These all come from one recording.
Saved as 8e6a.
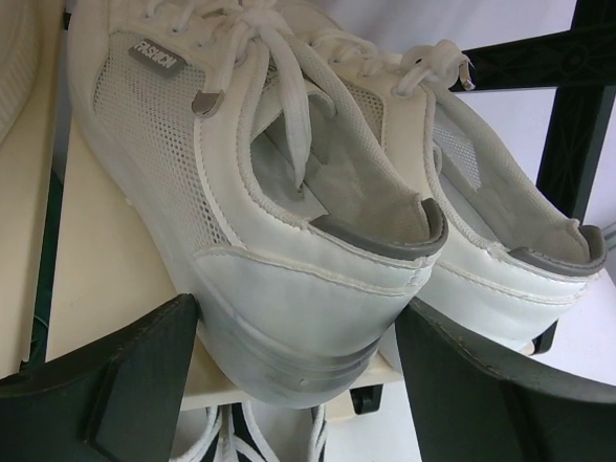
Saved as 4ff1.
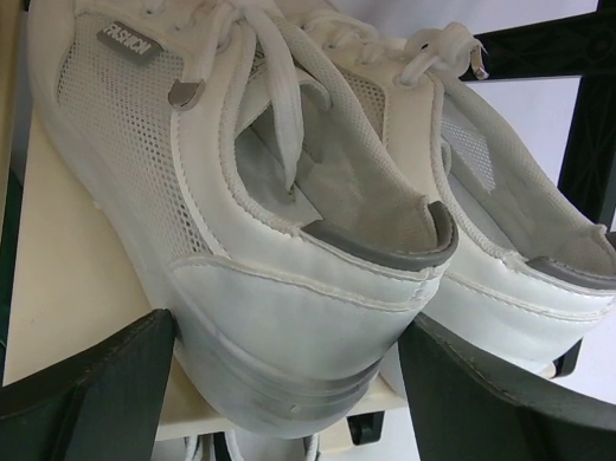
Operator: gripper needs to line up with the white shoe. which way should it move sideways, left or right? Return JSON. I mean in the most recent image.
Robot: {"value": "right"}
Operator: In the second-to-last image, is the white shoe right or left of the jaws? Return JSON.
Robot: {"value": "right"}
